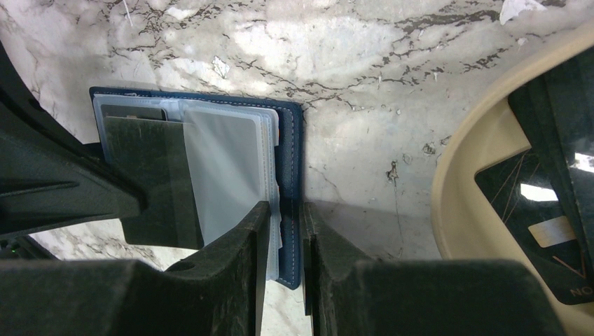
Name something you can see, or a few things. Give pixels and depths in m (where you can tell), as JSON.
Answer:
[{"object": "tan oval tray", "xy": [458, 189]}, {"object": "gold chip", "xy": [553, 232], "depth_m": 0.097}, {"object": "white marble bench", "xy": [350, 71], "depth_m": 0.121}]

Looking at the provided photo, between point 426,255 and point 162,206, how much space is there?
154mm

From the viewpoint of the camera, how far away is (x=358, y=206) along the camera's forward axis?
0.451ft

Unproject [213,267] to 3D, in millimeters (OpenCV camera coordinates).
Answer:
(-20, 23, 71)

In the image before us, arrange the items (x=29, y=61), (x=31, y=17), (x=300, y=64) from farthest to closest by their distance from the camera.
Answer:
(x=29, y=61) > (x=31, y=17) > (x=300, y=64)

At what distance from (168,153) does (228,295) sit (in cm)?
13.7

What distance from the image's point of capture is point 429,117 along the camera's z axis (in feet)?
0.365

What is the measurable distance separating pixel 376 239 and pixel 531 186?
0.063 m

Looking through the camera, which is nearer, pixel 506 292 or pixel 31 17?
pixel 506 292

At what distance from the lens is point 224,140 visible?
155 millimetres

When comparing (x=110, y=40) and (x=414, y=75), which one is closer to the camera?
(x=414, y=75)

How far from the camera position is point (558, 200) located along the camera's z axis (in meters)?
0.094

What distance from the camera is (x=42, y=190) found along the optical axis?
16.2 cm

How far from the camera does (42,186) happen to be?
161mm

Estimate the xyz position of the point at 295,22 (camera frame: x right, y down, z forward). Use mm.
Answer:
(-2, -62, 126)

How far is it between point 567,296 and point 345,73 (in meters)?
0.110

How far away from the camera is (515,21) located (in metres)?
0.091

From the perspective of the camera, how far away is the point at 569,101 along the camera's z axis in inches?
3.39
